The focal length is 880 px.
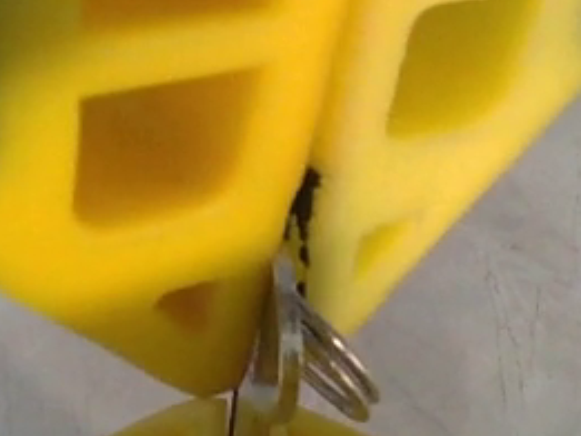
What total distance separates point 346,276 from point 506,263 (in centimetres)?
16.0

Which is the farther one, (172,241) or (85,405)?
(85,405)

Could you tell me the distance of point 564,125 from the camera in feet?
0.703

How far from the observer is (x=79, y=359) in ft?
0.932

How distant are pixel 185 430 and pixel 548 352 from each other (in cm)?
14.6

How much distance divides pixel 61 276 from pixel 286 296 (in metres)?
0.019

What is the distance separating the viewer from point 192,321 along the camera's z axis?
0.061 m

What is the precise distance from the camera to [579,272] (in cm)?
20.9

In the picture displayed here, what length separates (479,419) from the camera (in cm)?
21.7

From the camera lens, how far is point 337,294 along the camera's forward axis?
2.64 inches

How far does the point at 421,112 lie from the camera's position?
5.7 cm

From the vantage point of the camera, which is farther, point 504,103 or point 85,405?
point 85,405

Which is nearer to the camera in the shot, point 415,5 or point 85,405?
point 415,5

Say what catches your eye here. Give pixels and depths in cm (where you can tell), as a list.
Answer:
- small wire ring (343, 370)
- key (286, 354): 6.7 cm

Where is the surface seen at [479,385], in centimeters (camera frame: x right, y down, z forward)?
(4.5, 4.0, 21.8)

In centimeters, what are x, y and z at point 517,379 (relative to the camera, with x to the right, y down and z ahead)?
(5.3, 3.7, 21.3)

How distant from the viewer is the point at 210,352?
0.065m
